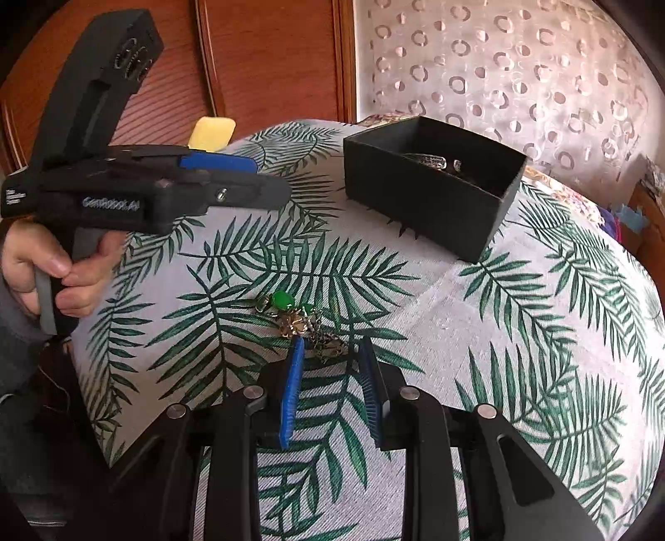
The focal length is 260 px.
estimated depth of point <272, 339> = 0.137 m.
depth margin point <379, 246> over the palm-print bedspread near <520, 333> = 0.053 m.
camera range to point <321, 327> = 0.139 m.
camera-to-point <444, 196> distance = 0.145 m.
